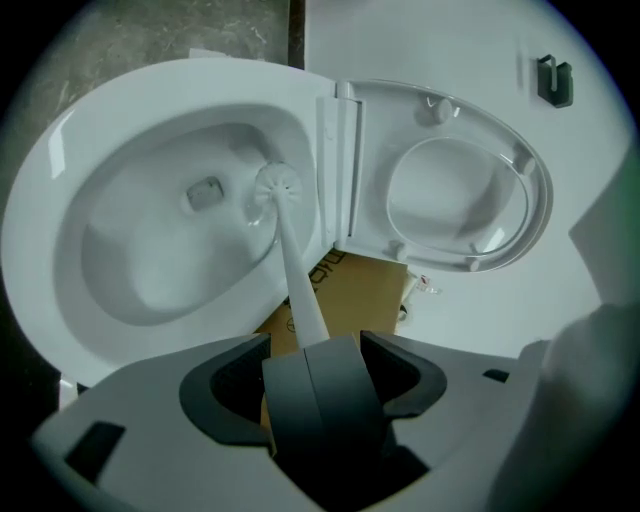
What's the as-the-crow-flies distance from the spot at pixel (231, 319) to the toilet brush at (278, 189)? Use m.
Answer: 0.215 m.
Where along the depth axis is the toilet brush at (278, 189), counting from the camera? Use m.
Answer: 0.207 m.
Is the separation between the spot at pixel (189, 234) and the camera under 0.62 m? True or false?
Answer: True.
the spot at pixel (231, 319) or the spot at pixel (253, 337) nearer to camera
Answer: The spot at pixel (253, 337).
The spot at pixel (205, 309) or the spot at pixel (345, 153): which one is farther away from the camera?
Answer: The spot at pixel (345, 153).
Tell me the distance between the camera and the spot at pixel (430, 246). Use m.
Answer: 0.338 m.
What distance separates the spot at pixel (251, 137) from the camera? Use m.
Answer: 0.235 m.
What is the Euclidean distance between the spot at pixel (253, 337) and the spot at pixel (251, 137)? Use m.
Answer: 0.333 m.
